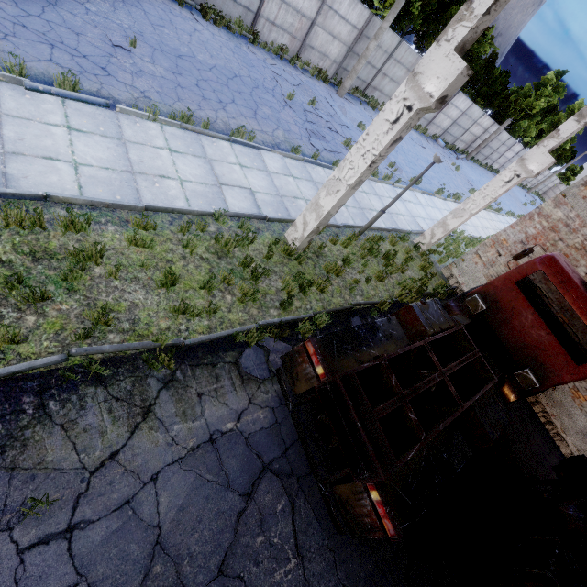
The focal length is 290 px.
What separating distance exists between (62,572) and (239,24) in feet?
62.8

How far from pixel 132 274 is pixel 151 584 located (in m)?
4.22

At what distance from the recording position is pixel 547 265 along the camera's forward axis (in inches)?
271

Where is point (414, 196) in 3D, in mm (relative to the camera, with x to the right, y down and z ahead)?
(6424, -5154, 15633)

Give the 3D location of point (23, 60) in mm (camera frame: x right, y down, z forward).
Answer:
(-5288, -4552, 5746)

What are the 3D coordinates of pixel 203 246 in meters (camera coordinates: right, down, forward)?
(-1.86, -0.97, 6.04)

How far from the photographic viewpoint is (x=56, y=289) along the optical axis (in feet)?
14.3

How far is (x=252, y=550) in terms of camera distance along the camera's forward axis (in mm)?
3992

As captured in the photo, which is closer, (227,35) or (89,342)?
(89,342)

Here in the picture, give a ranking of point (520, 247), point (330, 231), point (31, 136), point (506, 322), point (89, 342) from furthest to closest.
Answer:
point (520, 247) → point (330, 231) → point (506, 322) → point (31, 136) → point (89, 342)

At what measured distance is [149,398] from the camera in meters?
4.29

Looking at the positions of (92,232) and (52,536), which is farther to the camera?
(92,232)

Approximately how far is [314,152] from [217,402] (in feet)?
32.0

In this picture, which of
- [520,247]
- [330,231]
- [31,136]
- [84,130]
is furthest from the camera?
[520,247]

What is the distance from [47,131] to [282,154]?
253 inches

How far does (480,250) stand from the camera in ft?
37.0

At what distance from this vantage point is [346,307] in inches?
297

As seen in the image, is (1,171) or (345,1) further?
(345,1)

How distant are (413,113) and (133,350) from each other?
6.05 m

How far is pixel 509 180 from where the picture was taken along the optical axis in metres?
9.78

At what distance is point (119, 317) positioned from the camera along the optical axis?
4.64 metres

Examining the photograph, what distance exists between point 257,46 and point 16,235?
51.0 feet

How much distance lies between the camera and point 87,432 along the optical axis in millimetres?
3729
